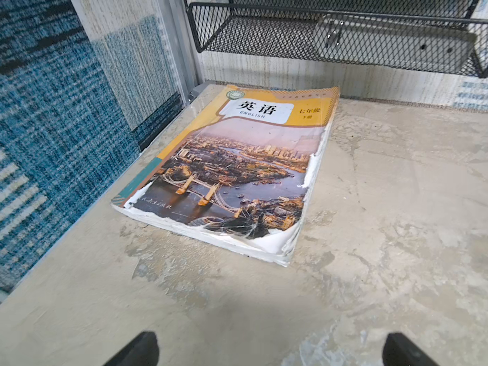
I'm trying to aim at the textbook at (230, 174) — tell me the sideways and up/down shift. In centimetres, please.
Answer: 4.3 cm to the left / 0.6 cm up
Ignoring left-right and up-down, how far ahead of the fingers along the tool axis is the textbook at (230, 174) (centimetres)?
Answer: 17.0 cm
